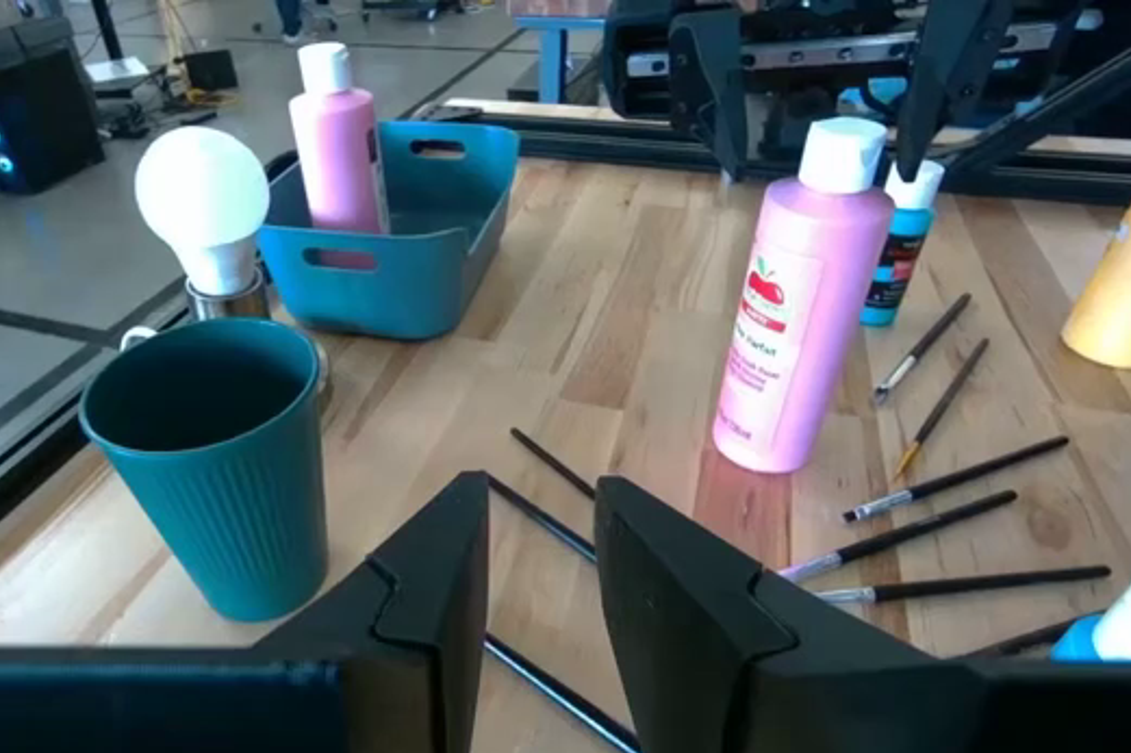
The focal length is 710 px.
Approaching the dark teal cup to sweep it over to the pink paint bottle at <828, 213>: come at it from the left or right, in camera terms?
=> left
Should the operator aim the camera further left or right to frame the pink paint bottle at <828, 213> in the middle?
=> right
Which way must the camera pan, left or right, for the white light bulb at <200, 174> to leave the frame without ever passing the middle?
=> right
Would the white light bulb mostly fit inside a crop of the image's right half?
=> no
Scanning upward from the bottom edge of the image, which of the pink paint bottle at <828, 213> or the dark teal cup do you hit last?
=> the pink paint bottle
Trimming the image upward from its lower edge, which of the dark teal cup or the white light bulb is the first to be trimmed off?
=> the dark teal cup
